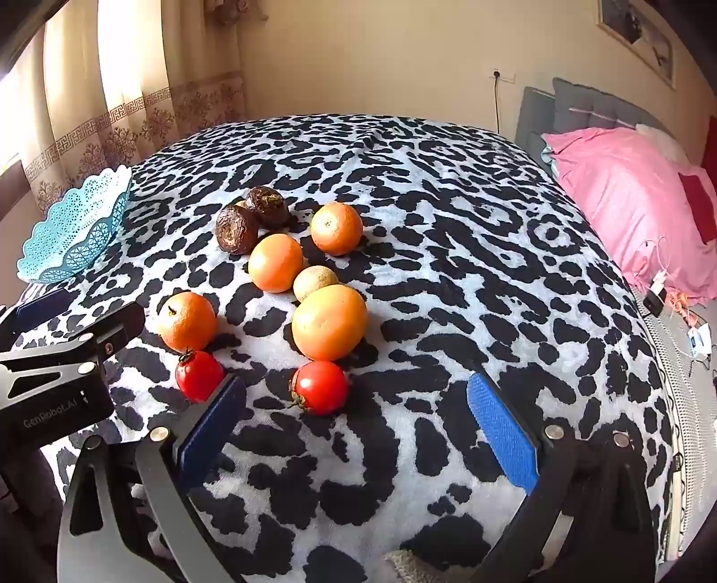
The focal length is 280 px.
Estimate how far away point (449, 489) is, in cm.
10.2
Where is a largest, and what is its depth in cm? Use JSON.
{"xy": [330, 322], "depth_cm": 13.5}
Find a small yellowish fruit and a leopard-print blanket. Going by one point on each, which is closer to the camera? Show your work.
Small yellowish fruit: pixel (314, 283), depth ≈ 16.3 cm
Leopard-print blanket: pixel (448, 251), depth ≈ 20.8 cm
Depths: 16.3 < 20.8
Answer: small yellowish fruit
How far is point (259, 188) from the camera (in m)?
0.214
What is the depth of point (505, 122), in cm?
123.1
